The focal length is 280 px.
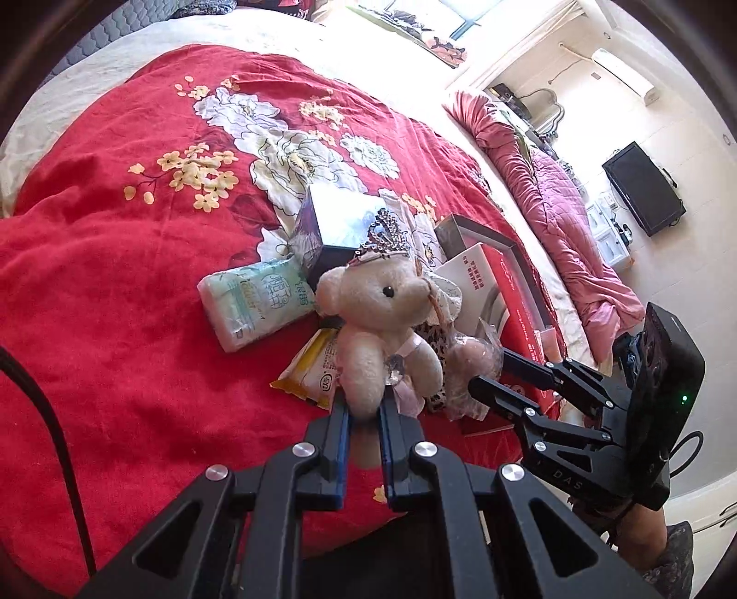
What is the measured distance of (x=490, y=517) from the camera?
0.063 meters

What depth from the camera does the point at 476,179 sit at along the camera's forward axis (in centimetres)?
63.4

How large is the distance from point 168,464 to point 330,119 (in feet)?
1.642

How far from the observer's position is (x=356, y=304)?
0.412 feet

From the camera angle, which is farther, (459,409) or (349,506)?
(459,409)

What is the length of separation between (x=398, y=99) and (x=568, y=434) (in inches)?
35.51

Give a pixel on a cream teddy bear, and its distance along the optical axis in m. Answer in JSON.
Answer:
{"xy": [383, 323], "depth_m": 0.126}

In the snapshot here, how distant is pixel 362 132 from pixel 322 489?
1.708 feet

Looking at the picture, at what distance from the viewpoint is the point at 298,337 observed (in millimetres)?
213

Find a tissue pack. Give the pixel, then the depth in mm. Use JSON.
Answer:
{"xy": [254, 300], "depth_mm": 177}

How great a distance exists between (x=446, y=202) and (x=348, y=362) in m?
0.440

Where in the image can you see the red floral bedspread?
(115,286)

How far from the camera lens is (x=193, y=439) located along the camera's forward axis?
0.140m

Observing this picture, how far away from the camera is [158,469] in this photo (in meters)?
0.119

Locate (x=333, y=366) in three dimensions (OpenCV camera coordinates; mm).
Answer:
(-23, 30, 193)

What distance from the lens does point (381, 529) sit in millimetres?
190

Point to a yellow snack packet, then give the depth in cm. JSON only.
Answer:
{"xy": [309, 373], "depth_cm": 19.0}

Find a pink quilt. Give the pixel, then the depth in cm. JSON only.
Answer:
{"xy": [553, 208], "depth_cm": 77.5}

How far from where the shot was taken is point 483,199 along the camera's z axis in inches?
20.93

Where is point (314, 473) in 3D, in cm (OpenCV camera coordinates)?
(-1.5, 4.4, 7.4)

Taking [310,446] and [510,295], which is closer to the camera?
[310,446]

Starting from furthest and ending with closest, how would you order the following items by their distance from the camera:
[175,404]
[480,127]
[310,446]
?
1. [480,127]
2. [175,404]
3. [310,446]
